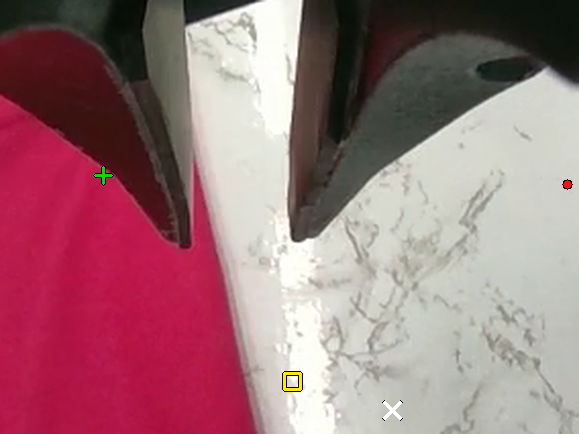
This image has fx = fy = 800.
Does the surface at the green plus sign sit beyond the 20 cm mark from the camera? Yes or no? Yes.
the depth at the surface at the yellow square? 21.8 cm.
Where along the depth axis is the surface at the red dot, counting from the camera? 22.1 cm.
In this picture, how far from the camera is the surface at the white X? 20.6 cm.
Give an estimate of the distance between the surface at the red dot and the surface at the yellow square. 9.1 cm.
